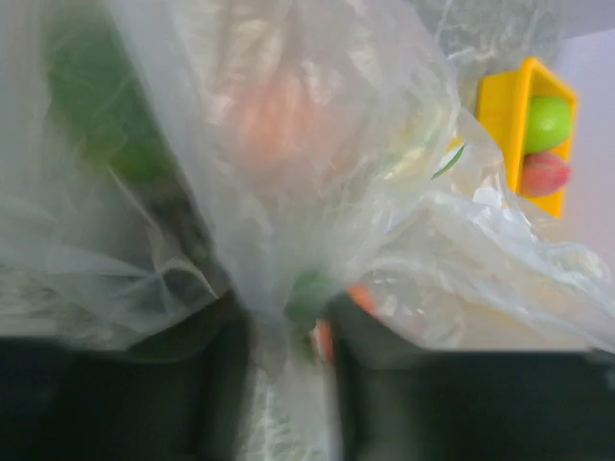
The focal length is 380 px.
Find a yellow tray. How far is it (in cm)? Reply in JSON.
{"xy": [504, 93], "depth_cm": 45.2}
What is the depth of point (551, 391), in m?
0.03
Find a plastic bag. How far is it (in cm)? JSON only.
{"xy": [97, 221], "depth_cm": 19.6}
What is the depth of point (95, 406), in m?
0.04
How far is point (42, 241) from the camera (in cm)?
18.3
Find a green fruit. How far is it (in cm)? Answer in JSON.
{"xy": [550, 119], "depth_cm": 49.9}
